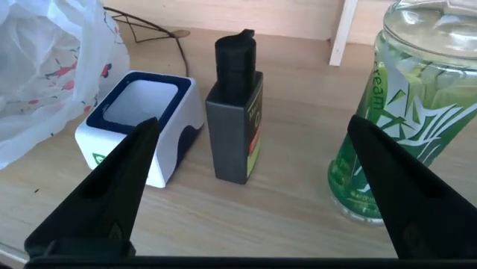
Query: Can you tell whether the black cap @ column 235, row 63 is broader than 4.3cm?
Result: No
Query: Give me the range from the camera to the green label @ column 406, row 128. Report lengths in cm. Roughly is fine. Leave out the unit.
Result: 14
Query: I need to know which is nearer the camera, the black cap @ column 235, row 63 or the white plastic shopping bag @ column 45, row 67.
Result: black cap
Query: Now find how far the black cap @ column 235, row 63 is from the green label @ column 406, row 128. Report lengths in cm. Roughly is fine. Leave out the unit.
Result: 12
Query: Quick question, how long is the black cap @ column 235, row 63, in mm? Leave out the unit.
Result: 46
